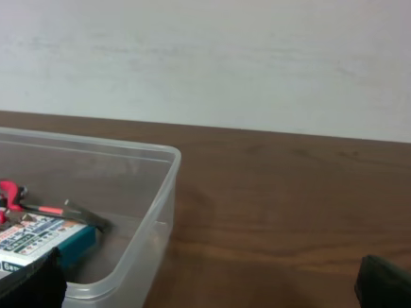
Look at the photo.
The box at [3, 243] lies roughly 26.0 cm from the fingertips.
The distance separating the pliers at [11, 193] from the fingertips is 33.2 cm.
